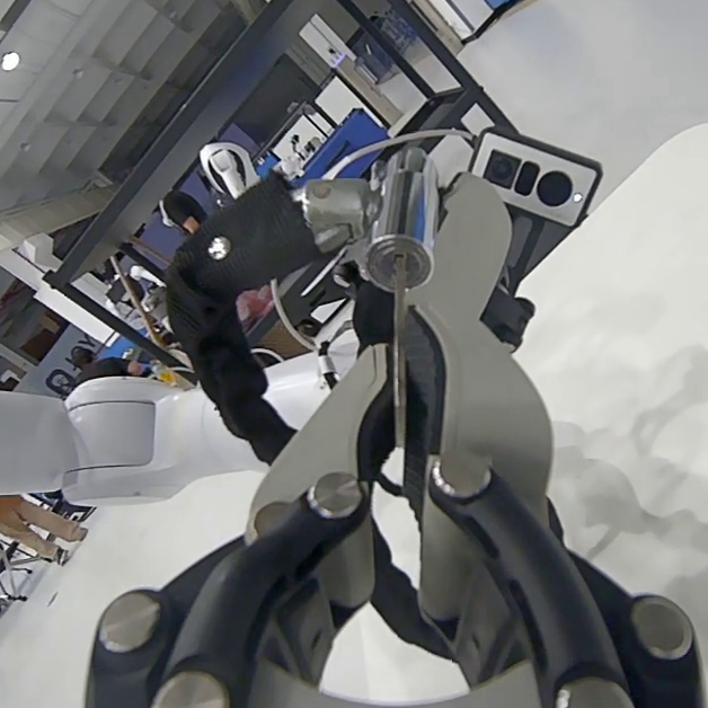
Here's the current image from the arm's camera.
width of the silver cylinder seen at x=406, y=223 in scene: 1.6 centimeters
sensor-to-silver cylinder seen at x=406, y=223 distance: 14.0 centimeters
